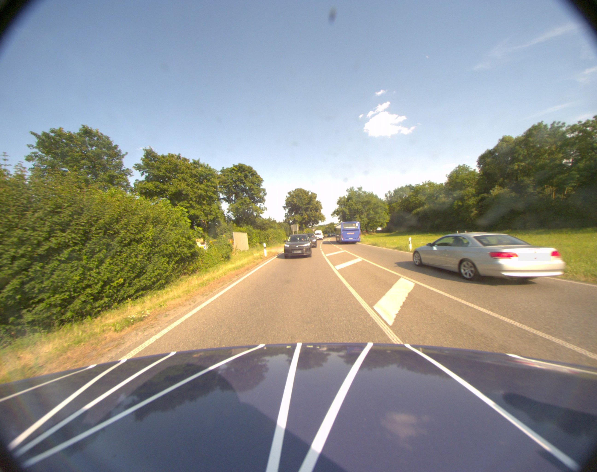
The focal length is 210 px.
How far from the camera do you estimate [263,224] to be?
4895 centimetres

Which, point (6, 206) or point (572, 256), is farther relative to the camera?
point (572, 256)

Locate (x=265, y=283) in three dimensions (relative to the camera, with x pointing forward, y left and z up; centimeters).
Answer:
(749, 123, -161)

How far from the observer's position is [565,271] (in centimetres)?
379

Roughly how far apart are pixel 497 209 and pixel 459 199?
8.41 metres

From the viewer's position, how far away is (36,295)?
3.68 metres

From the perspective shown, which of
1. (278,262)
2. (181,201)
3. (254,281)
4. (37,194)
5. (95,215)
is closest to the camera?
(37,194)

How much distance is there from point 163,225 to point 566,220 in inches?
1971

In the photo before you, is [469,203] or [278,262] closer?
[278,262]

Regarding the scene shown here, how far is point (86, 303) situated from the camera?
455 centimetres

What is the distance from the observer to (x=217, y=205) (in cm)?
3896

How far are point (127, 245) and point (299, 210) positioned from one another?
52.1 m

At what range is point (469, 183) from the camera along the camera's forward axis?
45.0 meters

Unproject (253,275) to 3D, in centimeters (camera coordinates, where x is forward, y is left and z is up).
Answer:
(898, 198, -161)

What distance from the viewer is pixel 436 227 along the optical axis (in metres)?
58.6

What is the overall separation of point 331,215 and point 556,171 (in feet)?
147

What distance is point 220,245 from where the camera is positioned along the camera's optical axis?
15390mm

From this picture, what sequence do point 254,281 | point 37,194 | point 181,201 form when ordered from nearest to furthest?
point 37,194
point 254,281
point 181,201

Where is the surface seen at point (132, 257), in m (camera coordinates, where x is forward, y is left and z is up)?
(5.86, 4.66, -0.53)

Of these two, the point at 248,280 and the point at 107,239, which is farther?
the point at 248,280

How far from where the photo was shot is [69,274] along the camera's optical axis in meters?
4.29

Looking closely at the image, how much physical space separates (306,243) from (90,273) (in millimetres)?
11040

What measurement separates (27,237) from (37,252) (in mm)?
482
